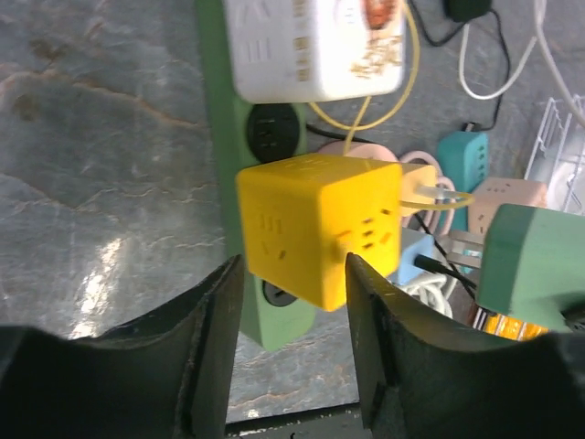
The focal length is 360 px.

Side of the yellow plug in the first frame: right.
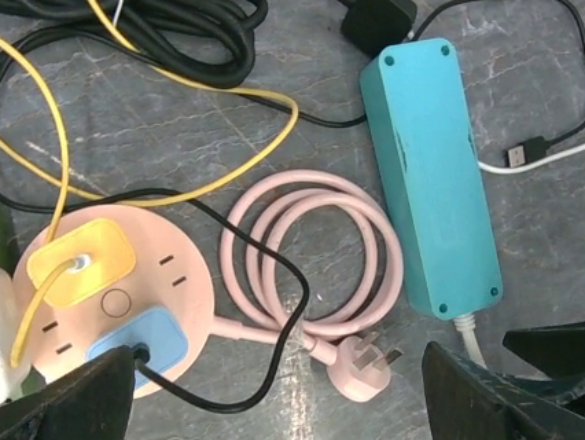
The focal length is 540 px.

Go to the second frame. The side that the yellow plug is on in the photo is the left.
